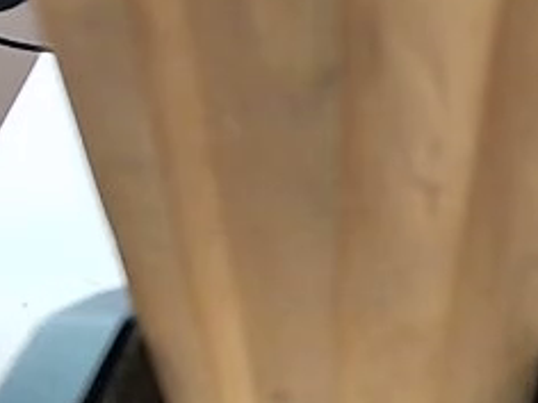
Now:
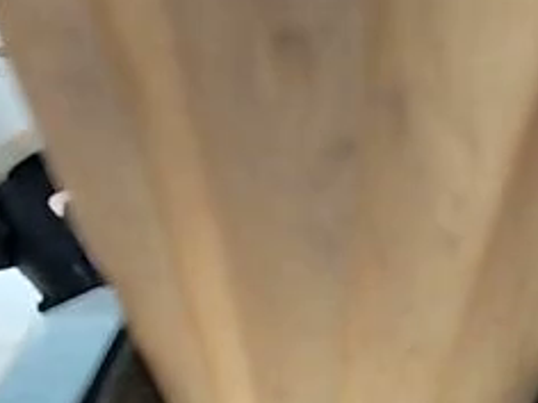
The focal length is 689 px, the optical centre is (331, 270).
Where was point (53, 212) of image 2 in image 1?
hidden
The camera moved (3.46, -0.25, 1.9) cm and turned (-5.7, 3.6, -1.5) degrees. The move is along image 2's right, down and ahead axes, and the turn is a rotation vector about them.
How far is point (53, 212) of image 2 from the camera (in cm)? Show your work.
Same point in image 1: hidden, so can't triangulate
Depth ≈ 23.2 cm
